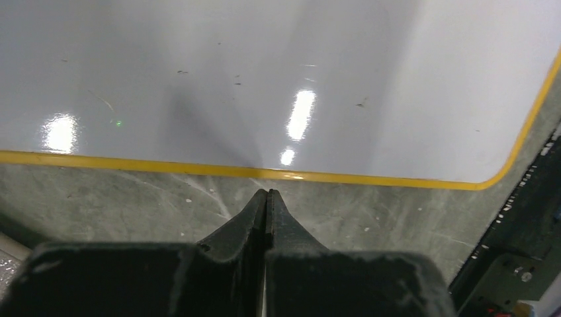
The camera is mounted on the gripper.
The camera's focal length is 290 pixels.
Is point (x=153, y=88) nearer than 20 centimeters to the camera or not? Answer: Yes.
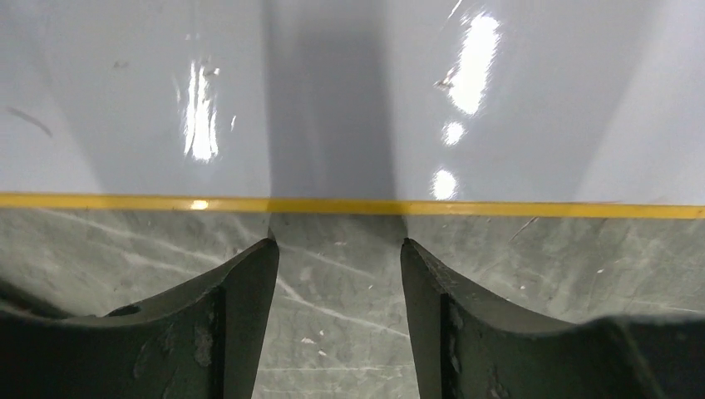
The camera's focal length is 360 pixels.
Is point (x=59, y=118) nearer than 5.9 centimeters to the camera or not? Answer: No.
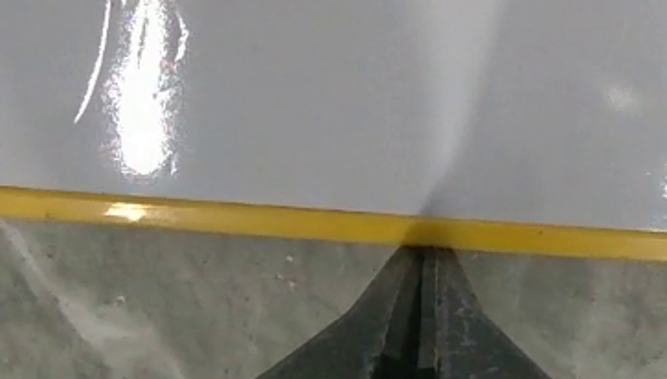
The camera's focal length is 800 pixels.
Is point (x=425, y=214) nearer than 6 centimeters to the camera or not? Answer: No.
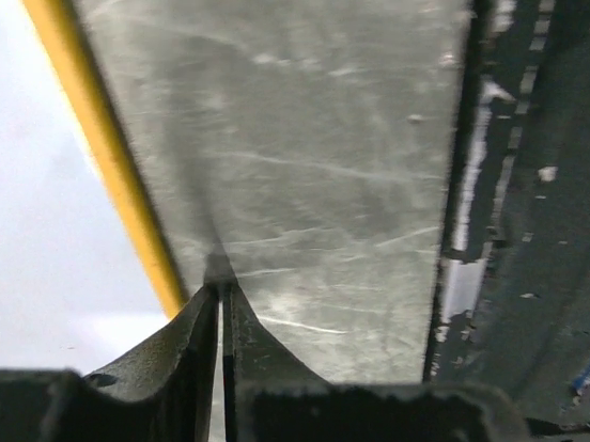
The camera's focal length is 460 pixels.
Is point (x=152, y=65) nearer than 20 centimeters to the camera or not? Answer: Yes.
